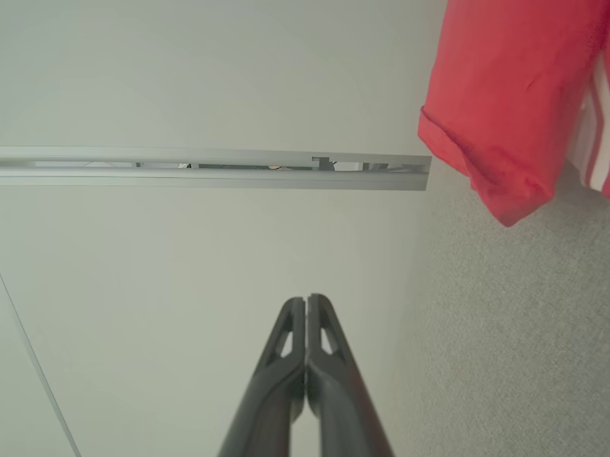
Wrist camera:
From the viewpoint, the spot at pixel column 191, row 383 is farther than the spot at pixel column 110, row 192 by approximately 17.6 cm.
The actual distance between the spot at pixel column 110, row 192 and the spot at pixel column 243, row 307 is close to 38.5 cm.
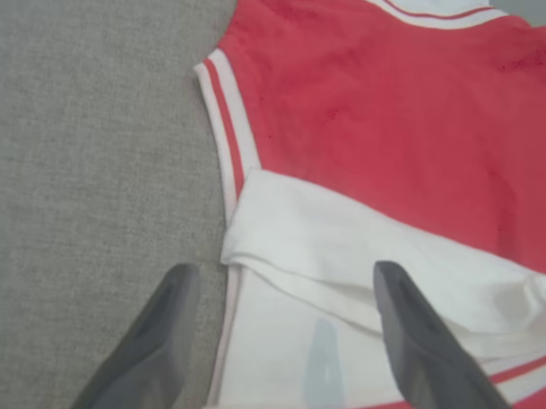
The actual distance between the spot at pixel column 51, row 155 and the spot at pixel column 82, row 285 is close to 4.6 cm.
